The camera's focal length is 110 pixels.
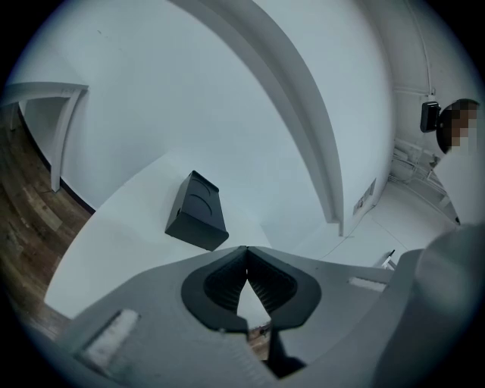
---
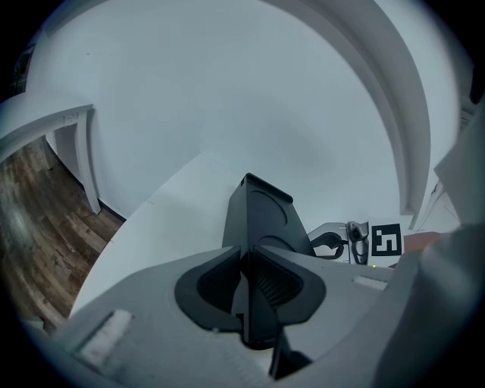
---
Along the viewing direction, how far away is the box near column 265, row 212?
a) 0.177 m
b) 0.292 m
a)
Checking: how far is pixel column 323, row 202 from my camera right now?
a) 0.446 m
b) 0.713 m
a)
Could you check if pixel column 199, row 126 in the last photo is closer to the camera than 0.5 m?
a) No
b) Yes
b)
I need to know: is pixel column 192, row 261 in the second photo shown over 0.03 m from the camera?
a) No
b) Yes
b)
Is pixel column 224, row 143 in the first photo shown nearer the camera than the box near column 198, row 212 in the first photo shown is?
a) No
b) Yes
a)
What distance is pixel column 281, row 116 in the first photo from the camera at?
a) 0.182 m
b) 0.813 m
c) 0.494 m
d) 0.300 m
c)
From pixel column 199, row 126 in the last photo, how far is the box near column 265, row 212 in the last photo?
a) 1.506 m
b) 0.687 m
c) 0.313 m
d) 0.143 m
c)
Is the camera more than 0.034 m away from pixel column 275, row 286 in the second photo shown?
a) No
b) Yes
b)
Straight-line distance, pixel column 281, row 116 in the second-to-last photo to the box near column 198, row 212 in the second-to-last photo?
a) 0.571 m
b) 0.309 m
a)
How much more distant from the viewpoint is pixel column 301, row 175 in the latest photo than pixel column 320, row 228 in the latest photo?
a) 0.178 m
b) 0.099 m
a)
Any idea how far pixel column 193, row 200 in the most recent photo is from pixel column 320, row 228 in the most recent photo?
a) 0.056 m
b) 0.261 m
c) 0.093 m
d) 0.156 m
b)
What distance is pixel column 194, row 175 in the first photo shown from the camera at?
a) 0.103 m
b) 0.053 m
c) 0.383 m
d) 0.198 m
c)
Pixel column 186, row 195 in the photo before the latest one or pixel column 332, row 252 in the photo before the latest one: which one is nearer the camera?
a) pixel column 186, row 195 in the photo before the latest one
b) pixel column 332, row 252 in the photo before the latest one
a)
